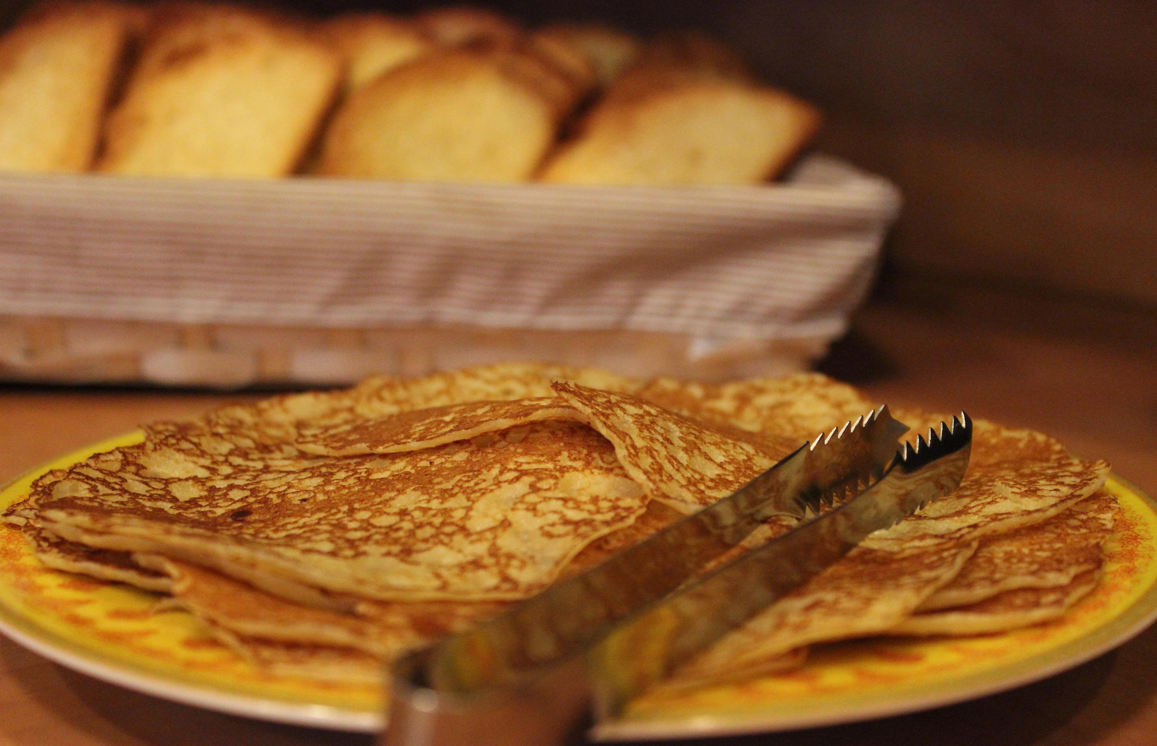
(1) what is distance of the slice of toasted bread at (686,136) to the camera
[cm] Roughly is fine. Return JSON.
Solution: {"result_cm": 62}
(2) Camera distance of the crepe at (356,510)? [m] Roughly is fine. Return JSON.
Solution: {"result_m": 0.35}
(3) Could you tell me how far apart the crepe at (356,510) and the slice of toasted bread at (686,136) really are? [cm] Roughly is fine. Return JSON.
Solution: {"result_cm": 30}
